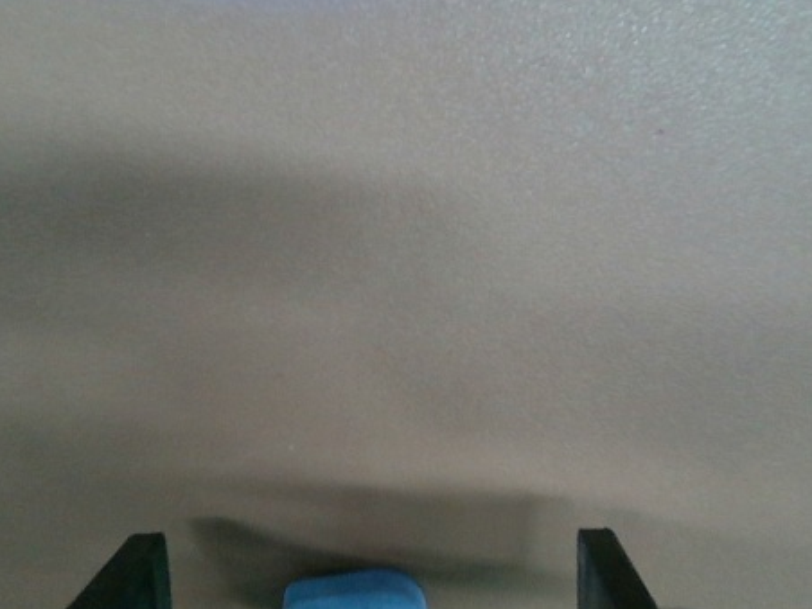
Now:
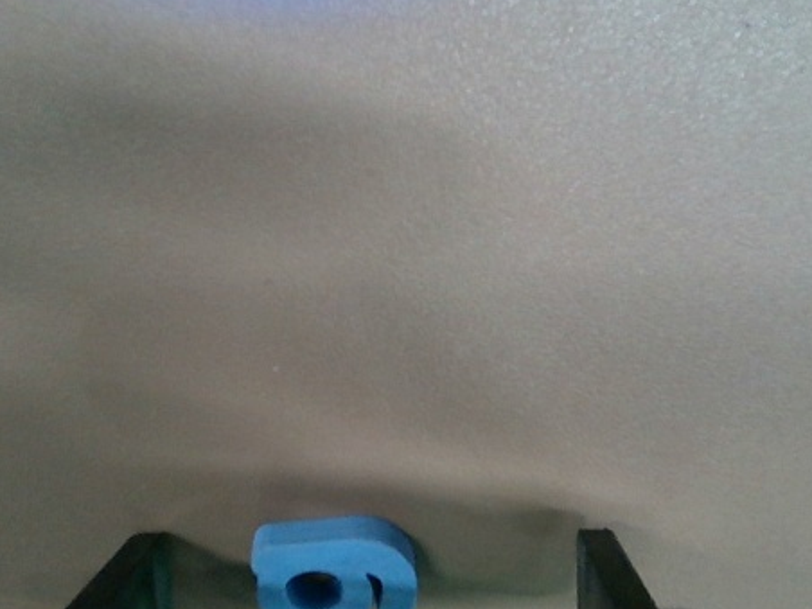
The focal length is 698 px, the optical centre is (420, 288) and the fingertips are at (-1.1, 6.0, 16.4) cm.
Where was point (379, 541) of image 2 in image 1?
[394, 592]
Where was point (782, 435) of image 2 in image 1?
[780, 438]
